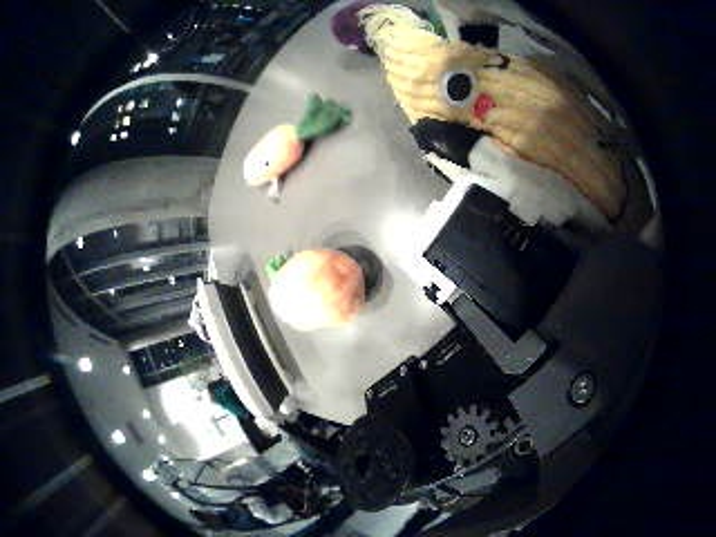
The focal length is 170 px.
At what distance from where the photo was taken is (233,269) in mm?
476

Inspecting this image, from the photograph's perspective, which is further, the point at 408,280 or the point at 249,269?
the point at 249,269

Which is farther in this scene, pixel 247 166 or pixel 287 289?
pixel 247 166

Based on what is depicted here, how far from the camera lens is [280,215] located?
0.266m

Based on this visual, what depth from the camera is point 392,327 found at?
0.173m

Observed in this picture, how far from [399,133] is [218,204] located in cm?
72.2

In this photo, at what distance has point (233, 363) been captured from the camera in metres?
0.251

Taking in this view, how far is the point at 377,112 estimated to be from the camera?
14.2 cm

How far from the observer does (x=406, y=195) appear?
0.473ft

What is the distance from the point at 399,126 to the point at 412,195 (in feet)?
0.246

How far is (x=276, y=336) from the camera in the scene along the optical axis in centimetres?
35.5

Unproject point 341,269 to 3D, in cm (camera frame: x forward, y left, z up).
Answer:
(14.0, 1.1, -0.4)

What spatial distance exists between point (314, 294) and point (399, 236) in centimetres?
9.3

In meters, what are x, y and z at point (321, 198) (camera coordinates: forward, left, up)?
(0.205, 0.043, 0.086)

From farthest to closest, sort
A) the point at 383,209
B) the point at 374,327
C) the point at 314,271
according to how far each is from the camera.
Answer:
the point at 374,327, the point at 383,209, the point at 314,271

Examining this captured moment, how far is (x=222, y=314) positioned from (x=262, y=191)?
0.270 metres

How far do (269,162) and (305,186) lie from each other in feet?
0.199

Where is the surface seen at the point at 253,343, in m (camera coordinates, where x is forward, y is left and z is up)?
(0.324, 0.228, -0.178)

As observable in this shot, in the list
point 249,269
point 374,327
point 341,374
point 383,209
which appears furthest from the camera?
point 249,269

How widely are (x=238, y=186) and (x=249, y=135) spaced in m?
0.144

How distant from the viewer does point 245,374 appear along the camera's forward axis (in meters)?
0.259

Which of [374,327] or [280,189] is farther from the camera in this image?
[280,189]

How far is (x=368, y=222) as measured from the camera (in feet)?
0.565
